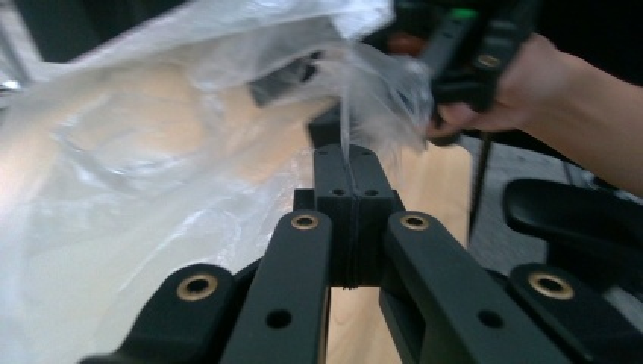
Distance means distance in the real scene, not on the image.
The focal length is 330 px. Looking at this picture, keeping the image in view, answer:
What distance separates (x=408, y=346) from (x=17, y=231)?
0.414 m

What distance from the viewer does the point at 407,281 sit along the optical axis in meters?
0.065

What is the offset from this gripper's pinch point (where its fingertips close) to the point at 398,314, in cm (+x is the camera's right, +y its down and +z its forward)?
(1.2, 3.4, -3.5)

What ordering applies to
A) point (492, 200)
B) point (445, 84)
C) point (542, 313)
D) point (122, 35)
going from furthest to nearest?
point (122, 35)
point (492, 200)
point (445, 84)
point (542, 313)

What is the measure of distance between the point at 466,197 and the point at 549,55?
245 mm

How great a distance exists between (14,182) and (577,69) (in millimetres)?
548

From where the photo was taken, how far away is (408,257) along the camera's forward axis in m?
0.065

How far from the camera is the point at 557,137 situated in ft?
0.805

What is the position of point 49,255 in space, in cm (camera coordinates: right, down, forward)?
(-25.8, 6.9, 30.9)

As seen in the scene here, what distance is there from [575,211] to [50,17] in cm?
205.7

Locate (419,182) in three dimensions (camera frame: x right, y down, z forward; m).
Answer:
(0.126, 0.001, 0.426)

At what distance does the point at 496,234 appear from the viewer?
1244 mm

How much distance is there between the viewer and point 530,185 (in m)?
0.421

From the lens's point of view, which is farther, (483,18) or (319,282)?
(483,18)

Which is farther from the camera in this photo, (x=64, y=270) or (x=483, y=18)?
(x=64, y=270)

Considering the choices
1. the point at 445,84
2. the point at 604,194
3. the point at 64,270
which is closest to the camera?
the point at 445,84

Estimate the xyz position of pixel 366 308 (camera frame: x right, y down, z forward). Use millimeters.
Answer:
(40, 113, 293)

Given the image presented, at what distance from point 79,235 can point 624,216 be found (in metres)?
0.595

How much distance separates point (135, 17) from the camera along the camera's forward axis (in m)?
1.336

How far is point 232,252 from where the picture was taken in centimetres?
32.3

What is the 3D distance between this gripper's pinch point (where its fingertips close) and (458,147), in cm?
43.4

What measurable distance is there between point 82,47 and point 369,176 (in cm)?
199.8

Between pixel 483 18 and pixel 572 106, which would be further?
pixel 572 106

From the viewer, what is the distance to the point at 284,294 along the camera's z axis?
2.16 inches

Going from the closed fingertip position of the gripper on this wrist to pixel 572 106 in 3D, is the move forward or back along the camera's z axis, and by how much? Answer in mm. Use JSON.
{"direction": "forward", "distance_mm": 115}

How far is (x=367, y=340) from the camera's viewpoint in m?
0.272

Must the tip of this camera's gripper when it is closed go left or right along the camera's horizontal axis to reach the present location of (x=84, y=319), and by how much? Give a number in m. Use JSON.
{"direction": "left", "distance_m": 0.201}
